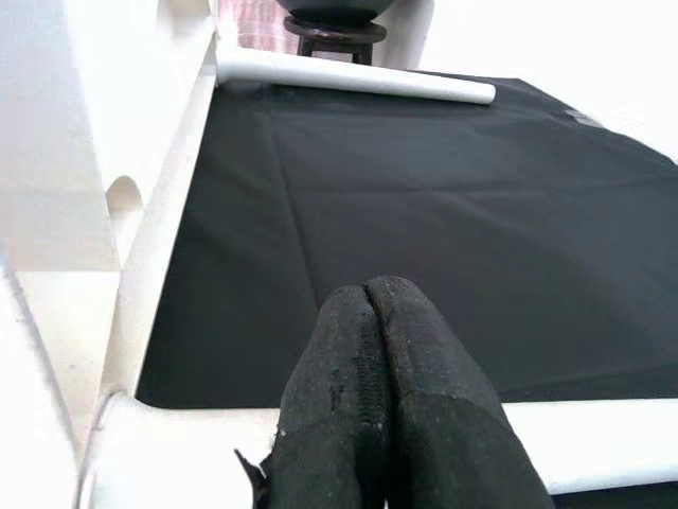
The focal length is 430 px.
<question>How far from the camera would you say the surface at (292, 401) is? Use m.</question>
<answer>0.065 m</answer>
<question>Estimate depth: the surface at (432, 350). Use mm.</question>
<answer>68 mm</answer>
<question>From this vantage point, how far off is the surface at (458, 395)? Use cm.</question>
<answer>6.1 cm</answer>
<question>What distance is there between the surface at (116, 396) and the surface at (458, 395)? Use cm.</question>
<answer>10.5 cm</answer>
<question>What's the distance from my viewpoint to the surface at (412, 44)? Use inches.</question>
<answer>46.7 in</answer>
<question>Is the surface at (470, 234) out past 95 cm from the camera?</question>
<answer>No</answer>
